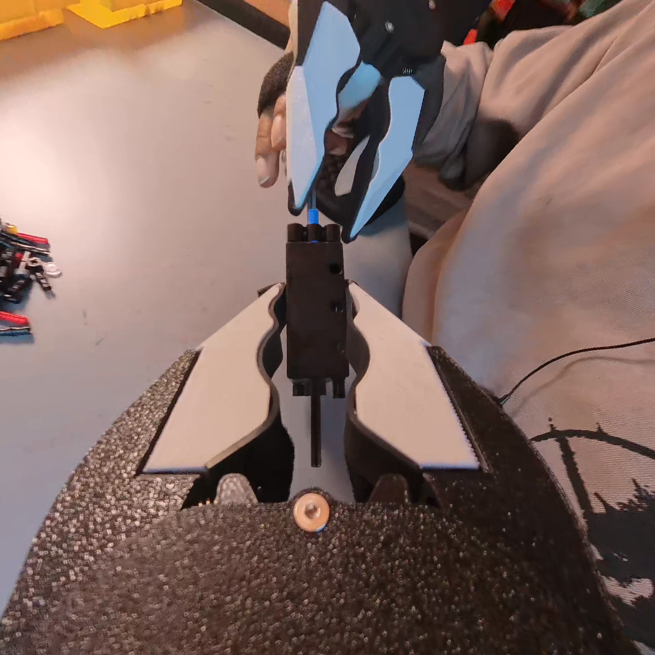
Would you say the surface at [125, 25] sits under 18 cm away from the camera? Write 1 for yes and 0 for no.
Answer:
0
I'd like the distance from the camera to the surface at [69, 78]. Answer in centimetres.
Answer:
28 cm
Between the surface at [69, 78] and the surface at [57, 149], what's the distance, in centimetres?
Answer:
11 cm
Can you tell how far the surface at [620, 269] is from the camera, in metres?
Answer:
0.18 m
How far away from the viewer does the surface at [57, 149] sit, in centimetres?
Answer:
24 cm
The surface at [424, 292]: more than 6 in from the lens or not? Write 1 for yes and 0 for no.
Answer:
1
